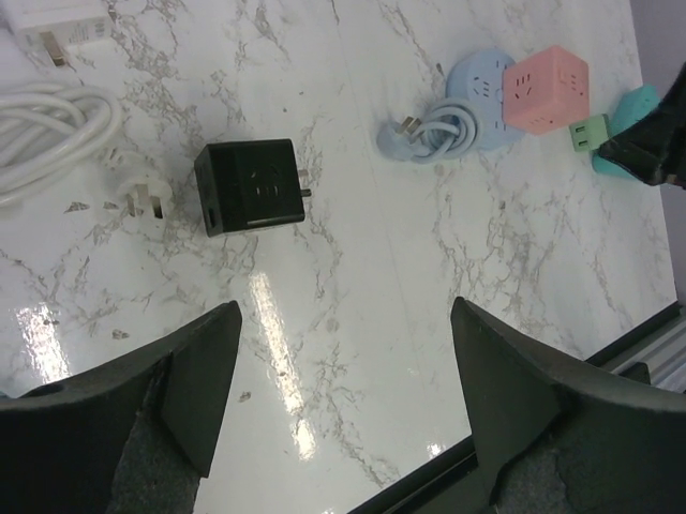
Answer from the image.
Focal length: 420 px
| further back: the white plug near <140, 202> or the blue round socket near <477, 90> | the blue round socket |
| width across the black cube adapter near <249, 185> | 7.4 cm |
| the black cube adapter near <249, 185> observed depth | 27.8 cm |
| depth of the white charger near <59, 21> | 25.2 cm |
